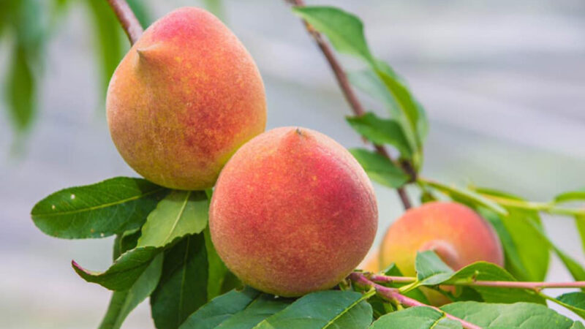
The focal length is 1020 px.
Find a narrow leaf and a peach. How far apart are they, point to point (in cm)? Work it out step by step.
Narrow leaf: pixel (96, 208), depth ≈ 40.8 cm
Peach: pixel (185, 101), depth ≈ 37.9 cm
Offset across the image ≈ 5.6 cm
Depth offset = 40.8 − 37.9 = 2.9 cm
Straight-line distance = √(offset across the image² + depth offset²) = √(5.6² + 2.9²) = 6.3 cm
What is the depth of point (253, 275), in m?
0.371
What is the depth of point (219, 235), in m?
0.374
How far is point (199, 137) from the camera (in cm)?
38.1
